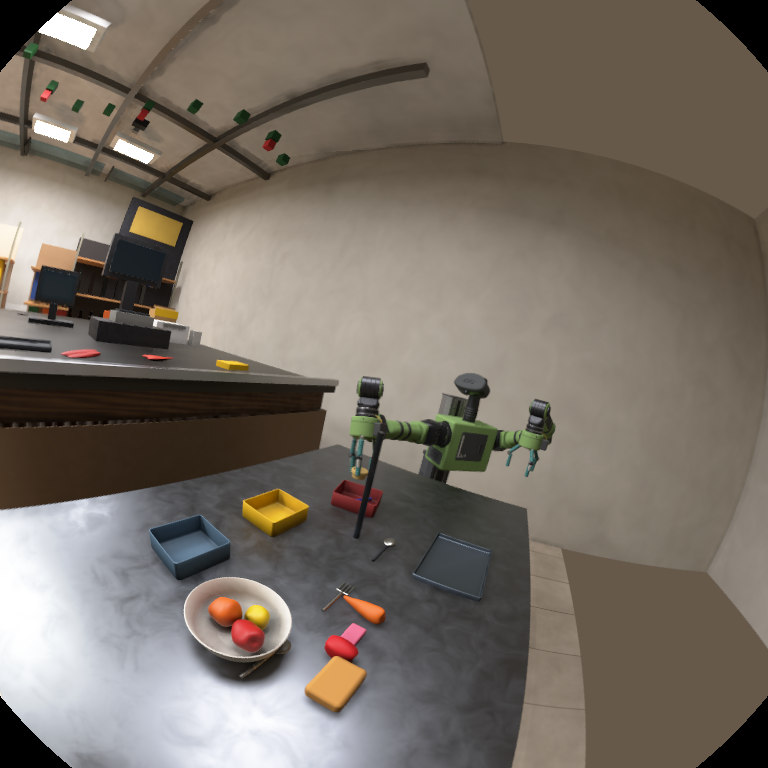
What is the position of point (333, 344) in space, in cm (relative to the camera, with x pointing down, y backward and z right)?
(-43.2, -321.4, -55.3)

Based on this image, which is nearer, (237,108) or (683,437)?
(683,437)

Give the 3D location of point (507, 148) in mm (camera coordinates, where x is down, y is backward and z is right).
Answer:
(-2637, -2405, 1383)

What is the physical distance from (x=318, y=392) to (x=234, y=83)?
3.659 m

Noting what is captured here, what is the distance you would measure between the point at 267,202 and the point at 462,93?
3.301 metres

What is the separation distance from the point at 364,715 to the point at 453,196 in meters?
3.535

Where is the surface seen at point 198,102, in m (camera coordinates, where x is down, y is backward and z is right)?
(-3.046, -1.720, -2.007)

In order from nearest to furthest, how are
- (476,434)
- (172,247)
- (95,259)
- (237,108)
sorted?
(476,434) → (237,108) → (95,259) → (172,247)

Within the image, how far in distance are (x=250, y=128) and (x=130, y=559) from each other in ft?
14.242

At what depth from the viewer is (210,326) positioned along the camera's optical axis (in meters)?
4.261

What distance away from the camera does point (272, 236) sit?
3.739 m

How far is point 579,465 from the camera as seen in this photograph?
2160mm

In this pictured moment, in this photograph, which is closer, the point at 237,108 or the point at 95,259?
the point at 237,108

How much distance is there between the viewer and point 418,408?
9.184 ft

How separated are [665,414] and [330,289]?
3.701m

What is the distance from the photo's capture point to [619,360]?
2.032 metres

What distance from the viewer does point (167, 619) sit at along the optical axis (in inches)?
10.19

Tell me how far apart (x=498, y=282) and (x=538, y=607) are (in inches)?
104.02

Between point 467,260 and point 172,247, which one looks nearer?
point 467,260

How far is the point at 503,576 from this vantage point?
0.580 meters

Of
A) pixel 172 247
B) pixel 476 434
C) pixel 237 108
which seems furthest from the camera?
pixel 172 247

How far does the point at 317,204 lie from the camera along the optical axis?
3422mm

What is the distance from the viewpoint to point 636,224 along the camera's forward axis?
1.879 metres
